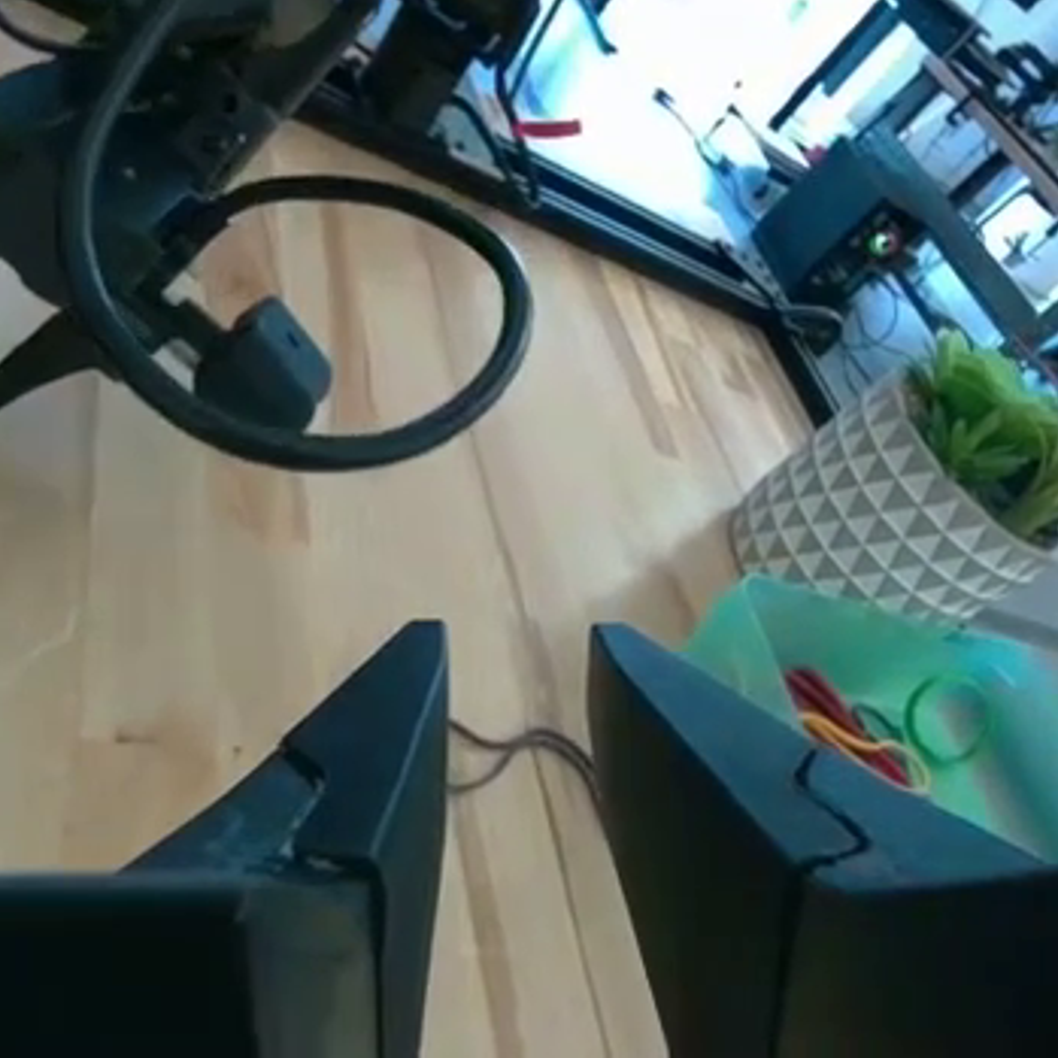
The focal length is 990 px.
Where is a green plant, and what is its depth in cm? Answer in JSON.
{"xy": [1047, 468], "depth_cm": 47.8}
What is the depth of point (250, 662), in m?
0.34
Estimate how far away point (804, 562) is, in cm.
52.7
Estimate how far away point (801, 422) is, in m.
0.74
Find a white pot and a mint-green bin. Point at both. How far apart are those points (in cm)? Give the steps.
White pot: pixel (859, 525), depth ~ 50.3 cm
Mint-green bin: pixel (1035, 786), depth ~ 54.4 cm
Gap across the image ~ 18.6 cm
Depth gap = 54.4 - 50.3 = 4.1 cm
Distance = sqrt(gap across the image**2 + depth gap**2) = sqrt(18.6**2 + 4.1**2) = 19.0 cm
